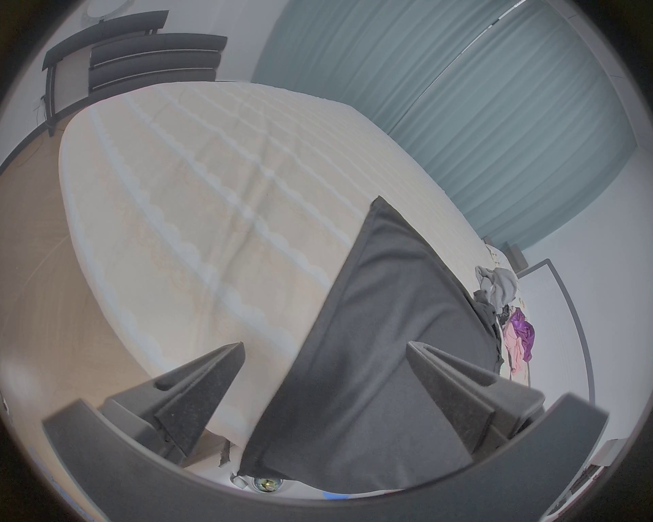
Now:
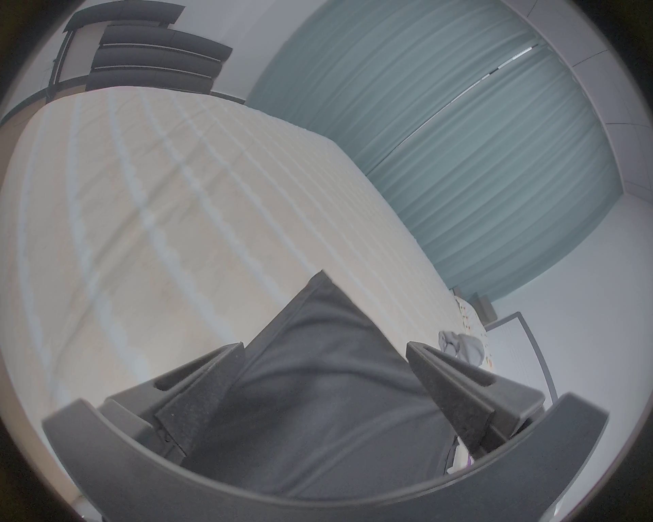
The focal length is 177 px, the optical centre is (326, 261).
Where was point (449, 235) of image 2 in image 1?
[475, 185]
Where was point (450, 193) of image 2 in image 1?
[471, 143]
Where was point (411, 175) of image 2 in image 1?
[431, 129]
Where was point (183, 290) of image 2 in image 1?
[312, 214]
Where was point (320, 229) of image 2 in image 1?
[373, 179]
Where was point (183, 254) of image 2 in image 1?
[302, 193]
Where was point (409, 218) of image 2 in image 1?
[434, 171]
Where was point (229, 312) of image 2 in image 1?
[343, 228]
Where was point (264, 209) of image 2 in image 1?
[334, 165]
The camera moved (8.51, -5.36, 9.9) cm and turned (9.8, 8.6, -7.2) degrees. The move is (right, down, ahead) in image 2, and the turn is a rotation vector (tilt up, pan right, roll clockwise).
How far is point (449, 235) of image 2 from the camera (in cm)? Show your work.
In image 1: (475, 185)
Lens distortion: too large to triangulate
Estimated depth ≈ 130.0 cm
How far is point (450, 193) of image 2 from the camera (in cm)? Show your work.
In image 1: (471, 143)
Lens distortion: too large to triangulate
Estimated depth ≈ 116.7 cm
